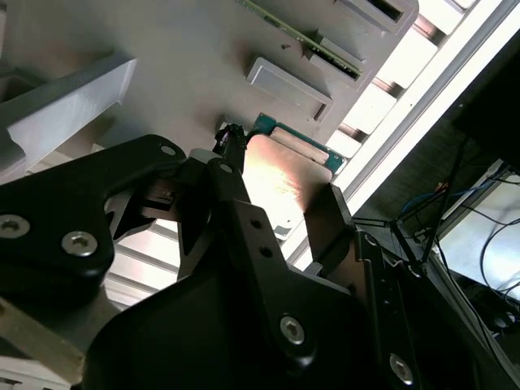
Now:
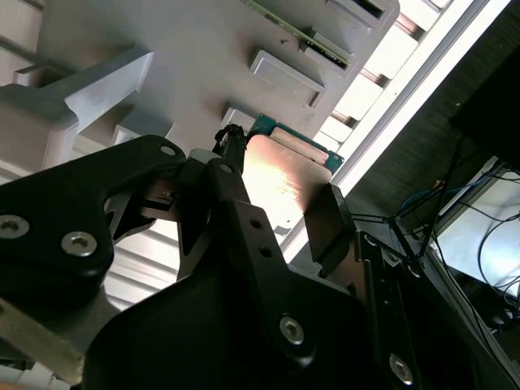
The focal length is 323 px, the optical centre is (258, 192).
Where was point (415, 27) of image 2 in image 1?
[434, 30]
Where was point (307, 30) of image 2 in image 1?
[312, 34]
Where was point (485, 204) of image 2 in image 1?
[488, 207]
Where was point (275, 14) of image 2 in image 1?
[275, 15]
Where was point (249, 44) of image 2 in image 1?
[246, 50]
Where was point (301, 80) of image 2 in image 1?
[305, 90]
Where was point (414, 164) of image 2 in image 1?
[416, 166]
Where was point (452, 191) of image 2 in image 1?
[456, 194]
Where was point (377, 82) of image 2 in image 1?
[389, 92]
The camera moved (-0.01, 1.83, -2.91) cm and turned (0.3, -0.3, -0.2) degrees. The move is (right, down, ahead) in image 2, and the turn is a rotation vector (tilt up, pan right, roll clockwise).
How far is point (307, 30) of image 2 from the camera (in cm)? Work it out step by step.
Same point in image 1: (312, 34)
Lens distortion: small
Without the rotation = (312, 34) rotated by (-0.3, 0.3, 0.2) degrees = (314, 36)
Shift in x = 314 - 307 = 7 px, too small to triangulate
Depth by eye ≈ 22.8 cm
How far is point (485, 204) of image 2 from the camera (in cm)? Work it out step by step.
Same point in image 1: (488, 207)
Lens distortion: small
Without the rotation = (488, 207) rotated by (-0.3, 0.3, 0.2) degrees = (491, 210)
Shift in x = 491 - 485 = 6 px, too small to triangulate
Depth by eye ≈ 115.8 cm
